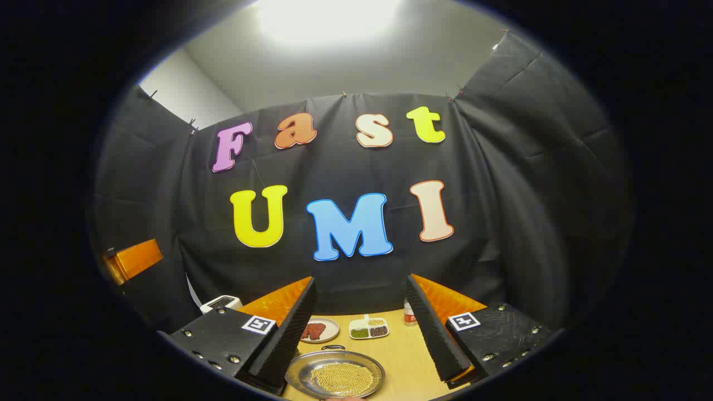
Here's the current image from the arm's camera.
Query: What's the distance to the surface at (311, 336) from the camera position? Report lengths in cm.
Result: Around 49.7 centimetres
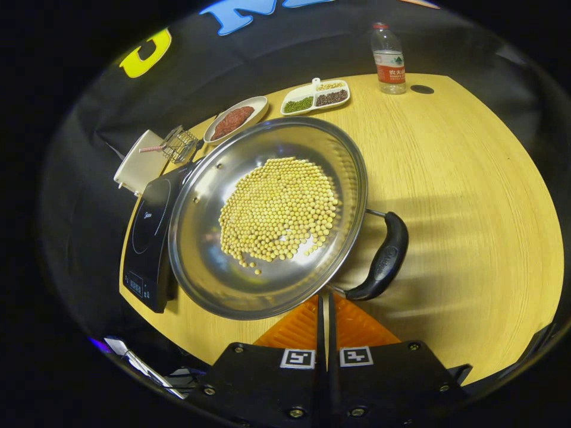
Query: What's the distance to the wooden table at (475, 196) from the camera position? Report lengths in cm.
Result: Around 14.4 centimetres
